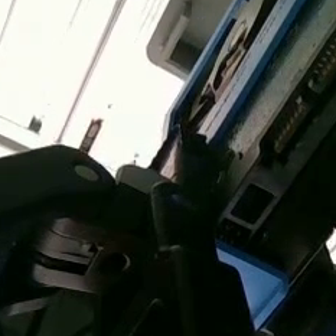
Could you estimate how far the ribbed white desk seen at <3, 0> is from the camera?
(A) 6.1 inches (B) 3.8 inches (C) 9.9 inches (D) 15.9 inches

D

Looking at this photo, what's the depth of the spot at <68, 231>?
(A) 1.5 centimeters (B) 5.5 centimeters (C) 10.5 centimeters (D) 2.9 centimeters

C

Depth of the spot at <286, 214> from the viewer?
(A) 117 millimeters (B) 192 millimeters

A

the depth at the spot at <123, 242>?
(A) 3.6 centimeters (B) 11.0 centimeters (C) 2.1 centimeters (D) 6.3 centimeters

B

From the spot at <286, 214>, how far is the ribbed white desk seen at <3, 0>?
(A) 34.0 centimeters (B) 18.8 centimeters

A

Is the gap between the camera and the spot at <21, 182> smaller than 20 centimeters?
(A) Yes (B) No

A

